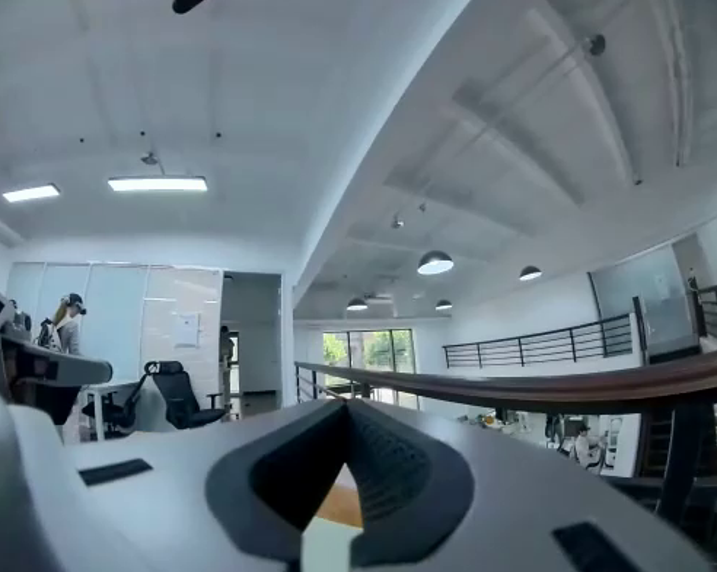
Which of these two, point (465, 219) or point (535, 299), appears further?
point (535, 299)

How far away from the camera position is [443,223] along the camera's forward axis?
4406 millimetres

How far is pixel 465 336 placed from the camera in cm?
705.6

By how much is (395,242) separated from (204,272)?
3849 mm

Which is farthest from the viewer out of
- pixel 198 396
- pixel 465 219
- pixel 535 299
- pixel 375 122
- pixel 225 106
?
pixel 535 299

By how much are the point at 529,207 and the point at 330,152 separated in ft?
14.504

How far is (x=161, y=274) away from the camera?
2.467 meters

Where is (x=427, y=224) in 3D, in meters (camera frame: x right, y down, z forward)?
(1.450, -1.281, 4.419)

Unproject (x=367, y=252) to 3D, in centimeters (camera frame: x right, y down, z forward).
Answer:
(23.4, -82.3, 532.6)

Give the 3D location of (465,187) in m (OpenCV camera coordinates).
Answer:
(1.859, -1.716, 3.437)

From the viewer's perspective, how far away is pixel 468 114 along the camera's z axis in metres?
2.188

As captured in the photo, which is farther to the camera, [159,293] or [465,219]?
[465,219]

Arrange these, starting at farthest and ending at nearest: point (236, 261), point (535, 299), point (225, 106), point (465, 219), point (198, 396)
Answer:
point (535, 299) > point (465, 219) > point (236, 261) > point (198, 396) > point (225, 106)

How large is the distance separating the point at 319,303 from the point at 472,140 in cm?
528.1

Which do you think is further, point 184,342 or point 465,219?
point 465,219

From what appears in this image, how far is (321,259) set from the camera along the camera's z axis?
2413mm

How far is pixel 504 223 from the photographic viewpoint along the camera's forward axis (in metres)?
4.487

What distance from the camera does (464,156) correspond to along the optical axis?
2825mm

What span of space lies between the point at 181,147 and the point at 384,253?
4.583 m

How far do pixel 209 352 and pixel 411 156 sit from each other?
12.607ft

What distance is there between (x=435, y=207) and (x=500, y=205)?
1466 millimetres

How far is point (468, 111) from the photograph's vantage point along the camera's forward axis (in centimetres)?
215.2

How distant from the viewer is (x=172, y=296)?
2468 mm
